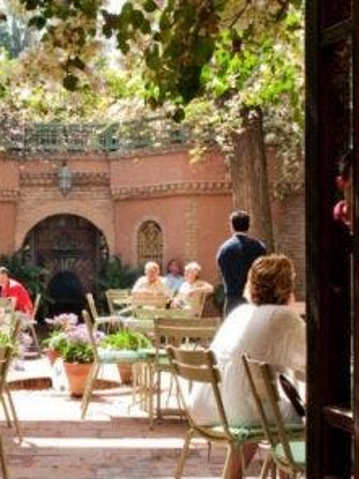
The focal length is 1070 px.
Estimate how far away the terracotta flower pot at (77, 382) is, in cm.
943.0
